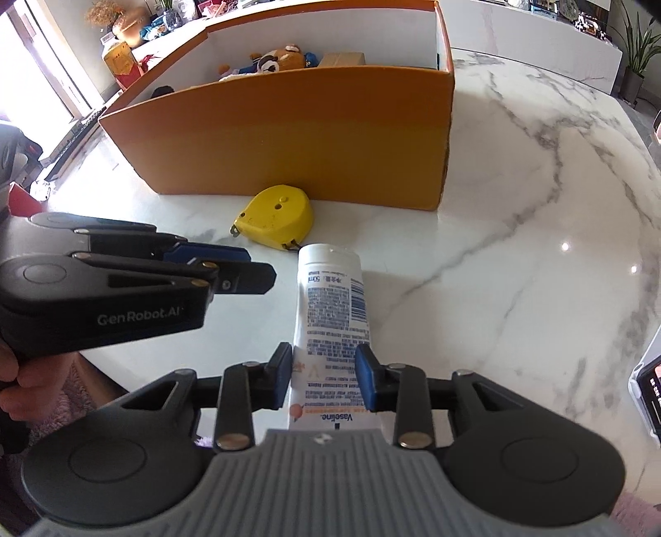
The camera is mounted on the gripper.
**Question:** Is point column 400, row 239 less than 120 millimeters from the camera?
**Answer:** no

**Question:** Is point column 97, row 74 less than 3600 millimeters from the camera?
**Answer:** yes

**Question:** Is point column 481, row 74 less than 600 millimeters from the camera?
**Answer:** yes

